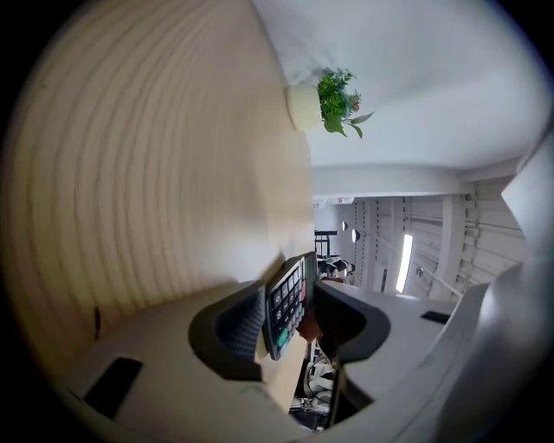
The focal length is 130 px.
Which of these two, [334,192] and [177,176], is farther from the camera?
[334,192]

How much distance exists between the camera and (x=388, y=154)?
788mm

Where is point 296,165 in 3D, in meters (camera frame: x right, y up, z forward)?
(0.024, 0.140, 0.331)

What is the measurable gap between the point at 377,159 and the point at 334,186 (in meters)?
0.475

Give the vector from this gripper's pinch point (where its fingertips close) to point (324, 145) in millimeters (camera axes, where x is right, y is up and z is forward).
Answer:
(221, 509, 629)

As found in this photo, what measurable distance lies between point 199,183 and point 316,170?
1.330 m

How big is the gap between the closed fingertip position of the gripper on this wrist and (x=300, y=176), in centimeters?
34.0

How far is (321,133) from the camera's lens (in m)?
0.597

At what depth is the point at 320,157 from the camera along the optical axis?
0.943m

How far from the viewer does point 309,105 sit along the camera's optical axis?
25.6cm

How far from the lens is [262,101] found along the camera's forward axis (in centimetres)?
13.4

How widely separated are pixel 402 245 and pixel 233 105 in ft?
14.138

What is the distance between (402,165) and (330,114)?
126.8 centimetres

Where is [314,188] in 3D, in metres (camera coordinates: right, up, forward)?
(0.280, 0.313, 1.308)

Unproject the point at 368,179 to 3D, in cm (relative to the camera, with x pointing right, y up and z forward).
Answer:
(80.2, 38.8, 114.9)

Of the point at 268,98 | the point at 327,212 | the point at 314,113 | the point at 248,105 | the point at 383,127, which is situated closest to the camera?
the point at 248,105

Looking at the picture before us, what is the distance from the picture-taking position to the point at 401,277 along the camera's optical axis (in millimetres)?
2039

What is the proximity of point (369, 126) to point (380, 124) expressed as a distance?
0.057 metres

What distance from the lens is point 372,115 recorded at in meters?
0.408

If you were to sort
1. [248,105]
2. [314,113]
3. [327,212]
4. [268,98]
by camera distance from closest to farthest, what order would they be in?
[248,105] < [268,98] < [314,113] < [327,212]

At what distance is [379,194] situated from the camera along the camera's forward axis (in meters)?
1.213

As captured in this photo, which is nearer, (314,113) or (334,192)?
(314,113)

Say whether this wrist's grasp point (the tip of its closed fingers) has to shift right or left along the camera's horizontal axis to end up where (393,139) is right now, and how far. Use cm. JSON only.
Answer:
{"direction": "right", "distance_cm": 61.8}

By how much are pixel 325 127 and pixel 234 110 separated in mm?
343

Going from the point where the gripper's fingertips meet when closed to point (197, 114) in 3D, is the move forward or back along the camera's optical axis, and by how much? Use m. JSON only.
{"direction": "back", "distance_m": 0.056}

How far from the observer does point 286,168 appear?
23.7 cm

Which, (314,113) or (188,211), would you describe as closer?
(188,211)
